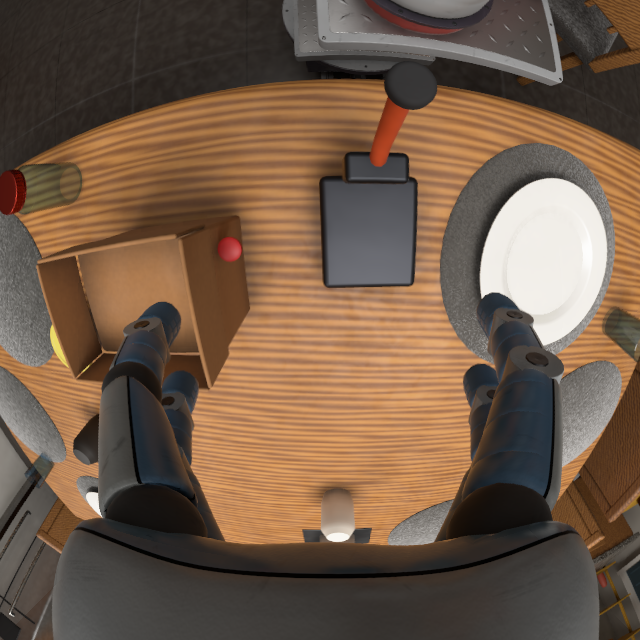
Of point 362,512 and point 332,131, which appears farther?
point 362,512

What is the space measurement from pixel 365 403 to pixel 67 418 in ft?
2.27

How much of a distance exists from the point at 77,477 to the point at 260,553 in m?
1.08

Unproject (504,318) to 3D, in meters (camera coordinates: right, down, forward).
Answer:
(0.066, -0.001, 0.097)

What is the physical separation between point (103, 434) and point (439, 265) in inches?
15.85

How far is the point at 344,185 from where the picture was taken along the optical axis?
30.6 cm

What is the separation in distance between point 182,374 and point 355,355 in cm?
32.8

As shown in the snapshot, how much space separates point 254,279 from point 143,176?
8.47 inches

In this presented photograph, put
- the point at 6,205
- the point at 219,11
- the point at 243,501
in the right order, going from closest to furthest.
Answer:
1. the point at 6,205
2. the point at 243,501
3. the point at 219,11

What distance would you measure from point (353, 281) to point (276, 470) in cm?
41.9

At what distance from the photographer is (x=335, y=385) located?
466 millimetres

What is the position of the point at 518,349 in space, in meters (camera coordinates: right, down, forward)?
(0.057, 0.009, 0.076)

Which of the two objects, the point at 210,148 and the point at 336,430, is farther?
the point at 336,430

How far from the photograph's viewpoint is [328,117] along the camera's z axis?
0.31m

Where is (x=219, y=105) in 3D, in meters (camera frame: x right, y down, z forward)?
(-0.124, -0.265, 0.303)

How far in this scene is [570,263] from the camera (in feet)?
1.19

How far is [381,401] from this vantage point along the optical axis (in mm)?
478

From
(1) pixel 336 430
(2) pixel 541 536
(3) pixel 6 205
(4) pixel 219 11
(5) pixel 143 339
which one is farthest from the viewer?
(4) pixel 219 11

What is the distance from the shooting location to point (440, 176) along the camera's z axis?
33.6cm

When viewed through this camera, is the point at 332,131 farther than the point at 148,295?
Yes

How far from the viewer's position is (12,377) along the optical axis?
0.50m

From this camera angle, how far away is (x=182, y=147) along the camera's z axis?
0.33 meters

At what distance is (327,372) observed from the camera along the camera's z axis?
0.46 metres
